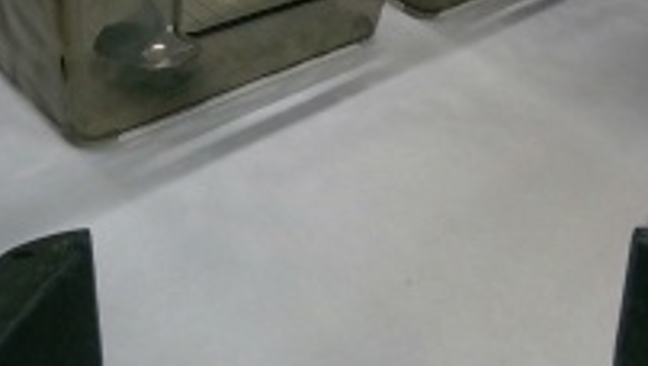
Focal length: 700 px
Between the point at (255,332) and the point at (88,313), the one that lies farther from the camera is the point at (255,332).
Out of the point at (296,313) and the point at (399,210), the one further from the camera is the point at (399,210).
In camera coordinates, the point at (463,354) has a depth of 0.19 m.
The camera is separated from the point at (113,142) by 0.23 m.
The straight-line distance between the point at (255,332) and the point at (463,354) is 0.06 m.
